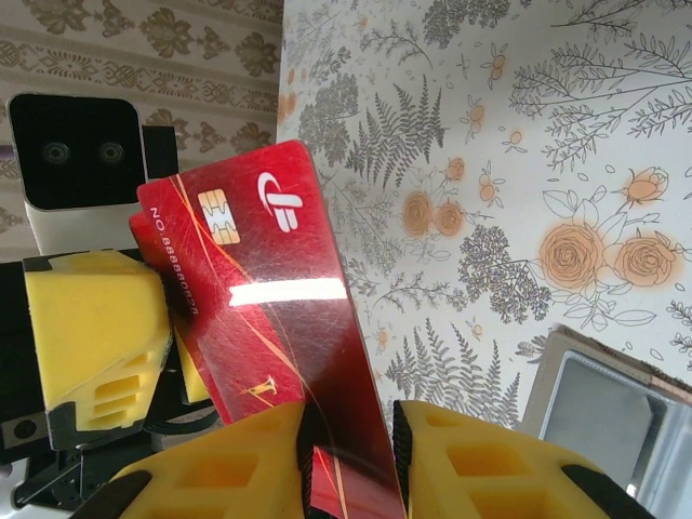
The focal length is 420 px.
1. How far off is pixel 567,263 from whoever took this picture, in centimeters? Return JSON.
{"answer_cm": 25.7}
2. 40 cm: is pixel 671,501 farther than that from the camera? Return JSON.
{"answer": false}
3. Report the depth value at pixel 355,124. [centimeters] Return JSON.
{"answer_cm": 46.3}
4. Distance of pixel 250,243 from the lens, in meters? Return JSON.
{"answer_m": 0.084}
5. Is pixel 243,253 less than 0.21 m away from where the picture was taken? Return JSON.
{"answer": true}
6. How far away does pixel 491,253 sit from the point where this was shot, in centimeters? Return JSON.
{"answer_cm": 30.7}
